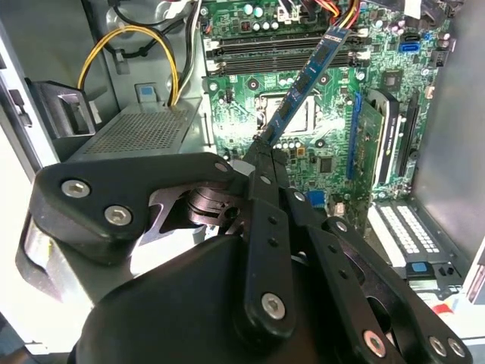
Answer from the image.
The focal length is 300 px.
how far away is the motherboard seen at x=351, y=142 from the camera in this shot Around 34.7 centimetres.
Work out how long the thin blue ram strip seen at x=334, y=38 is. Looks like 6.7 centimetres.
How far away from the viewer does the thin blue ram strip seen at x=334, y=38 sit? Somewhere near 16.5 centimetres.
